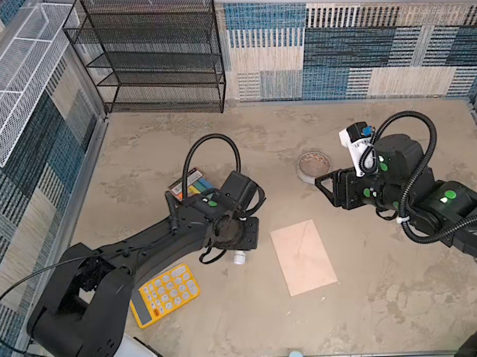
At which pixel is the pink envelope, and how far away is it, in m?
(304, 261), 0.901 m
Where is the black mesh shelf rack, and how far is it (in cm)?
(149, 53), 111.3 cm
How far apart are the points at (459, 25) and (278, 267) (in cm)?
79.3
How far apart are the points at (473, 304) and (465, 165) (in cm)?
37.8
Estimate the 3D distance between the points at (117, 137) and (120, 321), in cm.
78.2
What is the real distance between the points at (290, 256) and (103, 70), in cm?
76.1
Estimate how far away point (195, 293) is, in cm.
85.7
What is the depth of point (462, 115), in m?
1.199
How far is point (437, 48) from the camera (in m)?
1.122
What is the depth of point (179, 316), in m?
0.843
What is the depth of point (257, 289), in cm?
86.6
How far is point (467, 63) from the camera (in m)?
1.157
